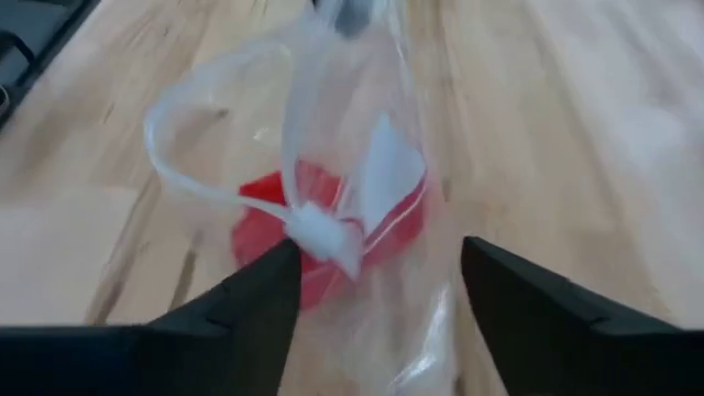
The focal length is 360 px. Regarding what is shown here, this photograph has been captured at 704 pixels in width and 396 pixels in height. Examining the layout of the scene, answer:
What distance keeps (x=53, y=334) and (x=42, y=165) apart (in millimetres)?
242

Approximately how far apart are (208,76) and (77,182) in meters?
0.118

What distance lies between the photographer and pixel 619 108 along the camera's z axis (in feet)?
1.027

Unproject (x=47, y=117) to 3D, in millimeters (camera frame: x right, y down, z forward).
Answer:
(-202, -53, 235)

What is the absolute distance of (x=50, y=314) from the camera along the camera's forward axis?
17.0 cm

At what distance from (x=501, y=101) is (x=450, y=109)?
0.049m

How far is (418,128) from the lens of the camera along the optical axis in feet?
0.886

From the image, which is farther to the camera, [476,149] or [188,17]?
[188,17]

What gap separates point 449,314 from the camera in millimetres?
193

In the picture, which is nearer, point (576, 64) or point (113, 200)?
point (113, 200)

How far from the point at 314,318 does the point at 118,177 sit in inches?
5.79

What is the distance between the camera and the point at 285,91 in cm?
27.5

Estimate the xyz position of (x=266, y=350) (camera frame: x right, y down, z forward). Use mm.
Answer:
(-18, 32, 74)

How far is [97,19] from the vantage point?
0.298 meters

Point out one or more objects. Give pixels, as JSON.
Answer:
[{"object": "wrapper", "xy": [331, 198]}, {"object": "bandage", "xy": [268, 224]}]

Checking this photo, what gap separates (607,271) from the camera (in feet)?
0.720

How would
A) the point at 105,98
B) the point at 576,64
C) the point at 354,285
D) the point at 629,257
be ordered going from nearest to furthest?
the point at 354,285, the point at 629,257, the point at 105,98, the point at 576,64

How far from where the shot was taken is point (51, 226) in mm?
194
